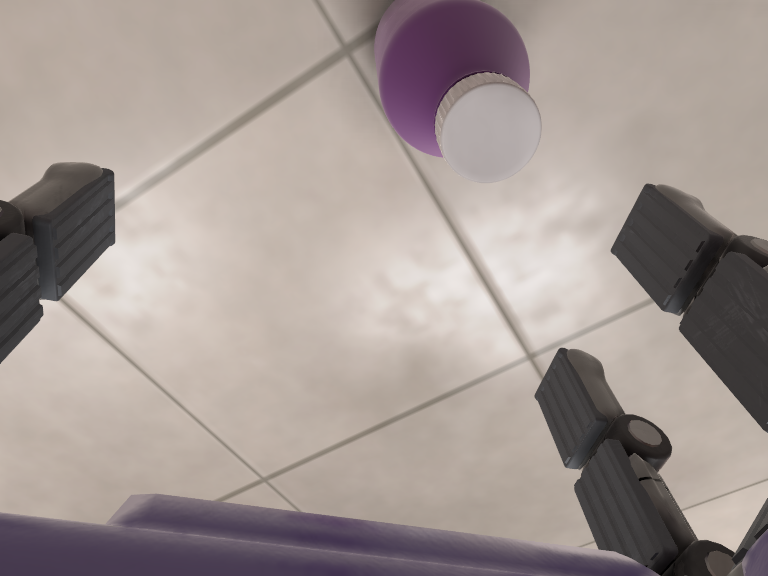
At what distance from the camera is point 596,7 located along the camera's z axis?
340mm

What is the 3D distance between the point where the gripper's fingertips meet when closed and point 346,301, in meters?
0.30

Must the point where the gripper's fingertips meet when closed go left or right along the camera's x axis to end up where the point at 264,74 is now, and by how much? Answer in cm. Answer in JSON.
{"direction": "left", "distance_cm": 7.3}

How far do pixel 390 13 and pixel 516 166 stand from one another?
166mm

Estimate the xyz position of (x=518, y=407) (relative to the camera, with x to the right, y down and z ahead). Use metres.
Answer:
(0.129, 0.115, 0.520)

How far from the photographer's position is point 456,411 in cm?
52.0

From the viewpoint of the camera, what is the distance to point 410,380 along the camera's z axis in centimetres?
49.7

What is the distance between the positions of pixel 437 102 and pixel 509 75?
0.102ft

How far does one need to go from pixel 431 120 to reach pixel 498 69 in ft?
0.10

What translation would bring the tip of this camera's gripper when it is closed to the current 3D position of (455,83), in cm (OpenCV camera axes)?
(3.0, -6.2, 4.0)

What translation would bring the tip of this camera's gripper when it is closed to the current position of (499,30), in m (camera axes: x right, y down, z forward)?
(0.053, -0.097, 0.076)

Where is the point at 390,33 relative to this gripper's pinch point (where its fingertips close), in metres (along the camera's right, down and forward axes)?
(0.008, -0.110, 0.106)

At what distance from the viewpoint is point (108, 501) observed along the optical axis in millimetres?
571

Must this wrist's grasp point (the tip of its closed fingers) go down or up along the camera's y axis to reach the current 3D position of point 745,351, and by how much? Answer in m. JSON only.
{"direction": "down", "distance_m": 0.020}

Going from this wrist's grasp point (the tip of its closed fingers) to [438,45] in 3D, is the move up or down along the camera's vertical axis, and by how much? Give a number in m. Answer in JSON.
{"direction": "up", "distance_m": 0.087}

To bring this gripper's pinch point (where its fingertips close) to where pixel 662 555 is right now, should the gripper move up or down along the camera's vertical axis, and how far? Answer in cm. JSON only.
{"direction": "down", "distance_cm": 6.3}

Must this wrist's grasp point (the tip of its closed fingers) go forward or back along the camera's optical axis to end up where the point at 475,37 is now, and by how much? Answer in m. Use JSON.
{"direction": "forward", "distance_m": 0.066}

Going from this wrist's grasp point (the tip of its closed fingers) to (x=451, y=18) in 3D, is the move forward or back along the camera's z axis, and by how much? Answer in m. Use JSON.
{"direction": "forward", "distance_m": 0.075}

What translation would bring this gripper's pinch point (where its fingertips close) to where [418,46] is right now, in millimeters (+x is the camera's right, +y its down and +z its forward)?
(19, -90, 75)

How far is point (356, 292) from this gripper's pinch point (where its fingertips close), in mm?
299
